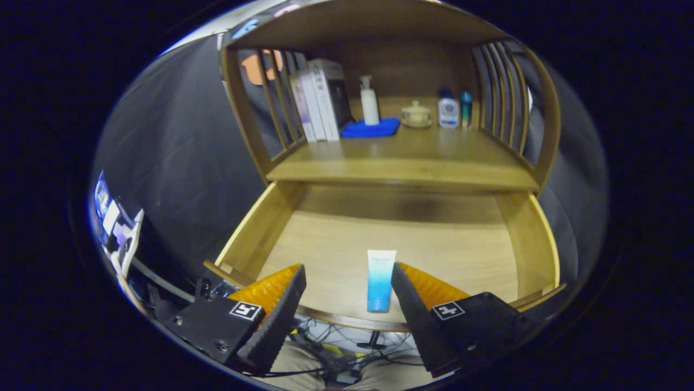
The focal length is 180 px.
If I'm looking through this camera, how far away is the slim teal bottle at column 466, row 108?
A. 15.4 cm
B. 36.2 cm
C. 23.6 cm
B.
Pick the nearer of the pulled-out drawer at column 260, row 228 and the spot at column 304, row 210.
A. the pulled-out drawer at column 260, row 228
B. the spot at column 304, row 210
A.
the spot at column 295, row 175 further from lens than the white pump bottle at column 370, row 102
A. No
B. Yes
A.
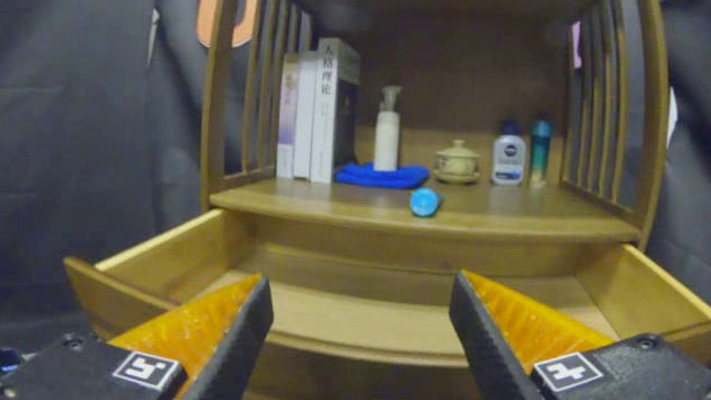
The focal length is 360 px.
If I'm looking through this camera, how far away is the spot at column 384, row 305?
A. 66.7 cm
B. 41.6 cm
B.
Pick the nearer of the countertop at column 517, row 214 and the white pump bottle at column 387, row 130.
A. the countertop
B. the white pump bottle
A.
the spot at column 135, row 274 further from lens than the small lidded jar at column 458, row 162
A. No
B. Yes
A.
